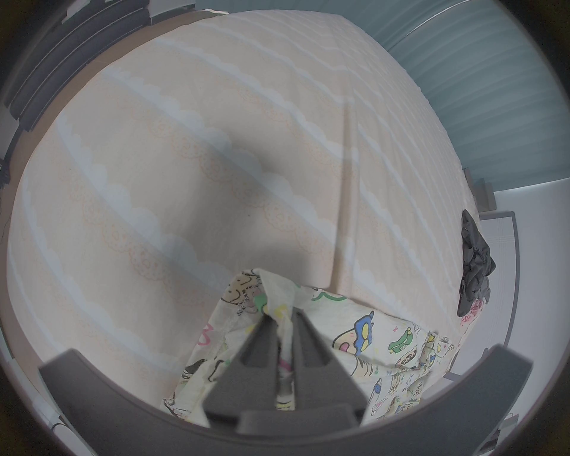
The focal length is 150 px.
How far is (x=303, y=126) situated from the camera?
129mm

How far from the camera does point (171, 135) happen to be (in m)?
0.087

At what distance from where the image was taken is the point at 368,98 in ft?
0.616

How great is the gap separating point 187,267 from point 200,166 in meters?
0.068

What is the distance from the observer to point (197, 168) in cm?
9.4

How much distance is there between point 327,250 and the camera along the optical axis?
0.124 meters

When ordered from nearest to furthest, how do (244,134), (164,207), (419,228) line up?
(164,207) → (244,134) → (419,228)

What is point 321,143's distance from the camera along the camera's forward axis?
13.4 centimetres

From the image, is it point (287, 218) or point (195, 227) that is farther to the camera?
point (287, 218)

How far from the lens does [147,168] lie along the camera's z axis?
8.0cm

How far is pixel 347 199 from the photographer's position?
0.136 m

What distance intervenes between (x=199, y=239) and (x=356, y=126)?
207mm

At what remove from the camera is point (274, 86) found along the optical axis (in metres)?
0.123

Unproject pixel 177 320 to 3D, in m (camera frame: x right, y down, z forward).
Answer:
(-0.069, 0.060, 0.078)

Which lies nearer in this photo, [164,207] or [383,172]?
[164,207]

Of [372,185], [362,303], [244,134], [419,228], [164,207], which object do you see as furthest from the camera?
[419,228]

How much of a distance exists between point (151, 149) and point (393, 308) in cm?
29.4

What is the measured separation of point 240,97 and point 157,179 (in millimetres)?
99

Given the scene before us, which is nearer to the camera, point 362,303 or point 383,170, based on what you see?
point 362,303

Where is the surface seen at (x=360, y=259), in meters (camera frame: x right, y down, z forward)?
(0.073, 0.030, 0.138)

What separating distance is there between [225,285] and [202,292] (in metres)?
0.016

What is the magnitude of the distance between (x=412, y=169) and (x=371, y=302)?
0.783 ft

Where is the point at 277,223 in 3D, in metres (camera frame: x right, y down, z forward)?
(-0.005, -0.003, 0.111)
